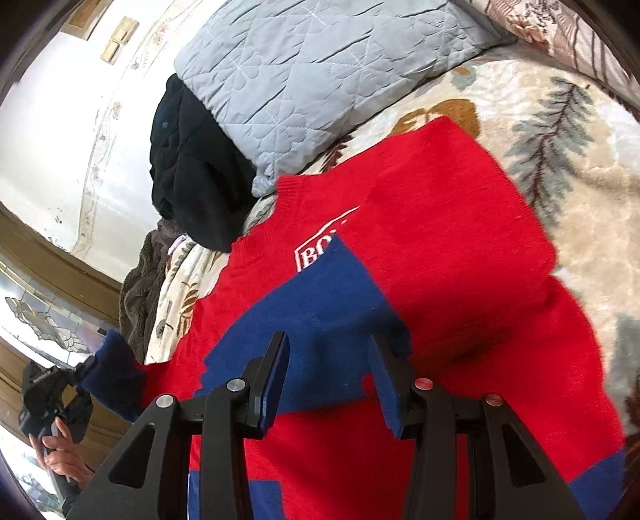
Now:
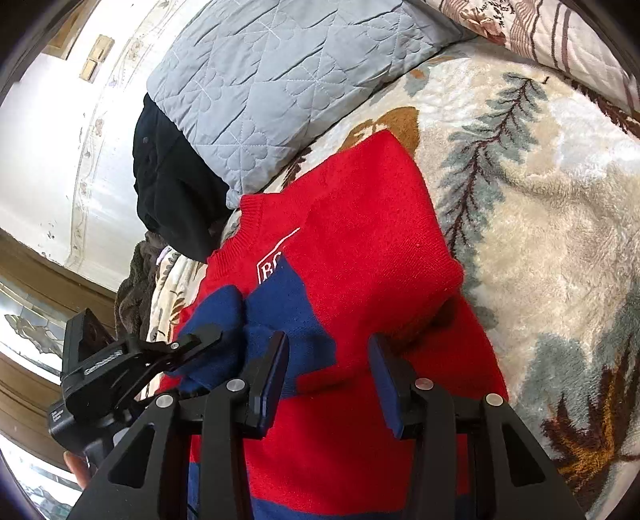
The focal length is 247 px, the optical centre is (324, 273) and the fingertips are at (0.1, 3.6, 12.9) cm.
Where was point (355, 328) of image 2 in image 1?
[434, 313]
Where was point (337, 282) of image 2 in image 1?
[411, 264]
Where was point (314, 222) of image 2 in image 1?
[379, 200]
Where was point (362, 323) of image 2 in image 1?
[443, 307]
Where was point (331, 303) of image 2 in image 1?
[402, 286]
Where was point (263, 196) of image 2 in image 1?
[304, 177]
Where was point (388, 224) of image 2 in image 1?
[469, 205]
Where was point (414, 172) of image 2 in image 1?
[489, 155]
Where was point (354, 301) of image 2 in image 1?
[432, 284]
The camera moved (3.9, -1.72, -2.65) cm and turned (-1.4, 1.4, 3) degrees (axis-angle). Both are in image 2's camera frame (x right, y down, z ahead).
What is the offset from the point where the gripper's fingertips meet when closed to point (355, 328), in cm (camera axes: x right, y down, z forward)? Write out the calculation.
Same point in image 1: (434, 313)
Lens distortion: too large to triangulate
Estimated depth: about 13.5 cm
Right of the camera = (x - centre x) * depth / focal length = (355 - 324) * 13.5 / 247 = 1.7 cm
Down from the camera = (y - centre y) * depth / focal length = (328 - 273) * 13.5 / 247 = 3.0 cm
From the fingertips = (right, down, depth) - fingertips = (1.7, 3.0, 13.5) - (0.1, 3.6, 12.9) = (1.6, -0.6, 0.6) cm
Would the fingertips close on that exact spot? maybe
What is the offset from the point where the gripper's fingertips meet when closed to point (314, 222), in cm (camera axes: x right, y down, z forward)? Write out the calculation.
Same point in image 1: (379, 200)
Lens distortion: small
Without the rotation = (379, 200) rotated by (1.4, -1.4, -3) degrees = (369, 191)
Parallax in x = 369 - 314 = 55 px
Pixels from centre = 369 - 324 = 45 px
Depth = (focal length * move right - pixels from centre * move ahead) / parallax = (247 * 3.9 - 45 * (-2.65)) / 55 = (963.3 - (-119.25)) / 55 = 1082.55 / 55 = 19.7 cm
Right of the camera = (x - centre x) * depth / focal length = (314 - 324) * 19.7 / 247 = -0.8 cm
Down from the camera = (y - centre y) * depth / focal length = (222 - 273) * 19.7 / 247 = -4.1 cm
From the fingertips = (right, down, depth) - fingertips = (-0.8, -4.1, 19.7) - (0.1, 3.6, 12.9) = (-0.9, -7.7, 6.8) cm
Would the fingertips close on that exact spot? no
